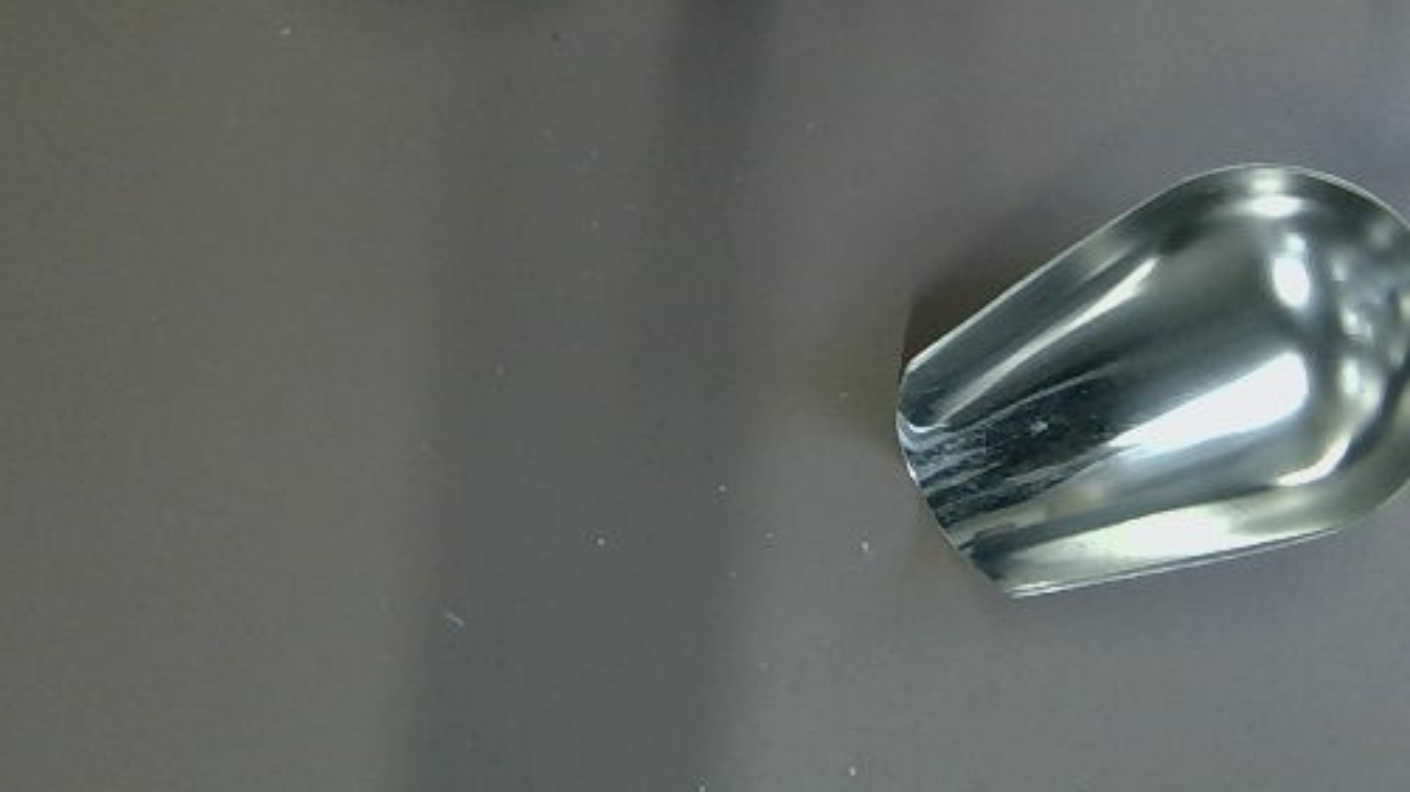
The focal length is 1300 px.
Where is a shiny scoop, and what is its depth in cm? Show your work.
Position in the image: (1228, 369)
Edges: (1312, 172), (1386, 498)
Size in the image = √((1386 - 1312)² + (498 - 172)²) = 334 px
Physical size ≈ 8.8 cm
Distance = focal length × physical size / size in the image = 1300 × 8.8 / 334 = 34.3 cm
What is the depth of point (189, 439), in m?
0.371
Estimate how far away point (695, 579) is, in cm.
36.9
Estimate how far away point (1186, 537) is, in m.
0.352
